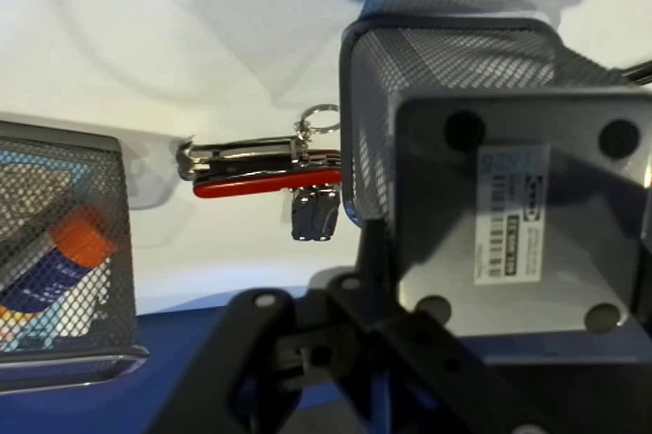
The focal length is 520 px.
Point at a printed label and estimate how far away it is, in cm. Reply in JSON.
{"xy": [513, 165], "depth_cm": 12.7}
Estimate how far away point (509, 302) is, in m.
0.141
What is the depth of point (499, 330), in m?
0.143
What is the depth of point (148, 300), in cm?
53.8
